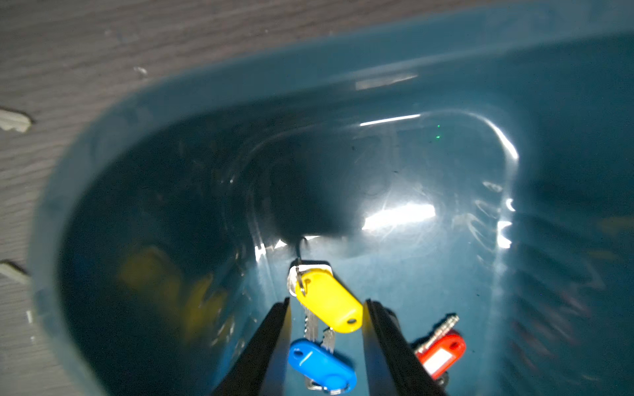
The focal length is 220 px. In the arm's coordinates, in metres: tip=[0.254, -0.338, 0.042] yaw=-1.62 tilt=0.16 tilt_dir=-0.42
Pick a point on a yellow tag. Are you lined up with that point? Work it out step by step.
Yellow tag: pixel (329, 300)
Going straight down, the gripper lands at: (319, 283)
Error right in the image ≈ 0.006 m
Error up in the image ≈ -0.011 m
Image right, in the arm's axes = (cos(yaw), sin(yaw)) = (cos(-1.62), sin(-1.62)) = (-0.049, -0.999)
Image up, in the arm's axes = (-sin(yaw), cos(yaw)) = (0.999, -0.049)
Move = error right × image right + error up × image up = 0.006 × (-0.049, -0.999) + (-0.011) × (0.999, -0.049) = (-0.011, -0.005) m
New position = tip + move = (0.254, -0.338) + (-0.011, -0.005) = (0.243, -0.343) m
Length of the move = √((-0.011)² + (-0.005)²) = 0.012 m
Lined up (within 0.02 m)? 0.012 < 0.02, so yes
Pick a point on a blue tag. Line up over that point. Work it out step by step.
Blue tag: pixel (320, 361)
Going straight down, the gripper lands at: (319, 283)
Error right in the image ≈ 0.000 m
Error up in the image ≈ -0.056 m
Image right, in the arm's axes = (cos(yaw), sin(yaw)) = (cos(-1.62), sin(-1.62)) = (-0.049, -0.999)
Image up, in the arm's axes = (-sin(yaw), cos(yaw)) = (0.999, -0.049)
Move = error right × image right + error up × image up = 0.000 × (-0.049, -0.999) + (-0.056) × (0.999, -0.049) = (-0.056, 0.003) m
New position = tip + move = (0.254, -0.338) + (-0.056, 0.003) = (0.198, -0.335) m
Length of the move = √((-0.056)² + 0.003²) = 0.056 m
Lined up before moving (within 0.02 m)? 0.056 ≥ 0.02, so no
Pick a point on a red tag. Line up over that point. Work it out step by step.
Red tag: pixel (440, 352)
Going straight down, the gripper lands at: (319, 283)
Error right in the image ≈ 0.073 m
Error up in the image ≈ -0.052 m
Image right, in the arm's axes = (cos(yaw), sin(yaw)) = (cos(-1.62), sin(-1.62)) = (-0.049, -0.999)
Image up, in the arm's axes = (-sin(yaw), cos(yaw)) = (0.999, -0.049)
Move = error right × image right + error up × image up = 0.073 × (-0.049, -0.999) + (-0.052) × (0.999, -0.049) = (-0.056, -0.070) m
New position = tip + move = (0.254, -0.338) + (-0.056, -0.070) = (0.198, -0.408) m
Length of the move = √((-0.056)² + (-0.070)²) = 0.090 m
Lined up before moving (within 0.02 m)? 0.090 ≥ 0.02, so no
